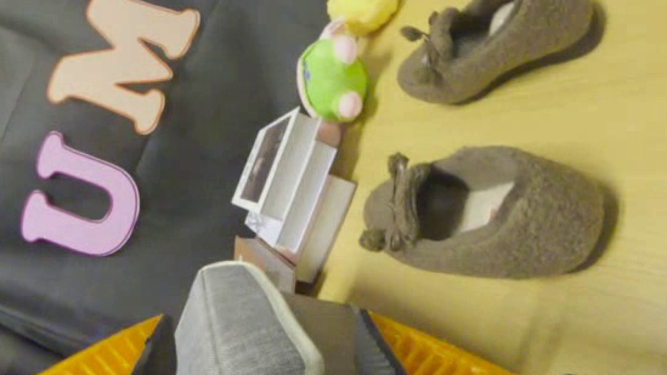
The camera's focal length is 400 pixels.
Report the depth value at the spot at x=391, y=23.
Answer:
Depth: 65.1 cm.
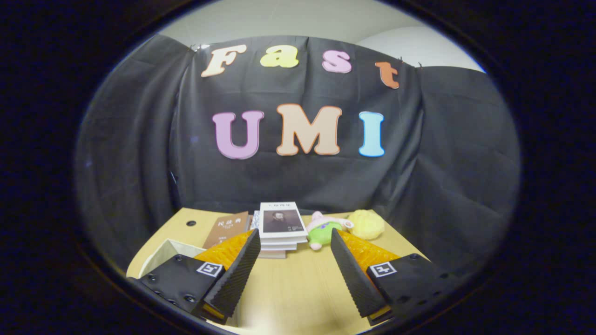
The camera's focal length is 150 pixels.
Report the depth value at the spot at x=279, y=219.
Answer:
Depth: 55.1 cm.
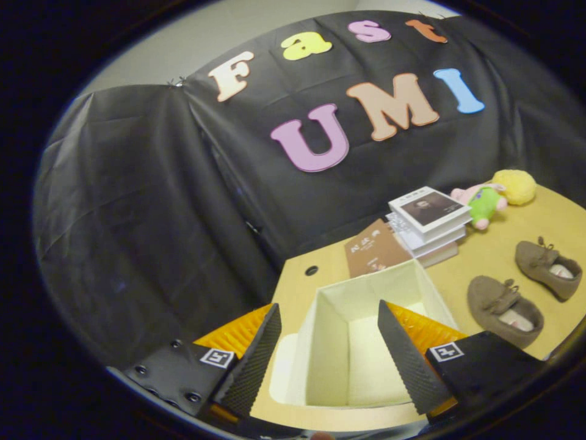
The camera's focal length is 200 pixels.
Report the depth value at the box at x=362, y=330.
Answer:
Depth: 36.6 cm.
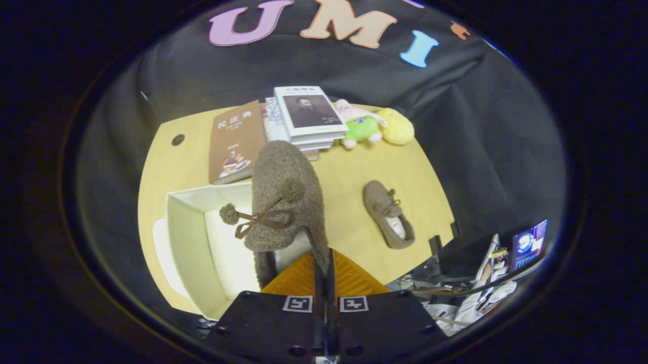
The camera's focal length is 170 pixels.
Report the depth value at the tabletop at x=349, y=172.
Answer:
Depth: 51.7 cm.
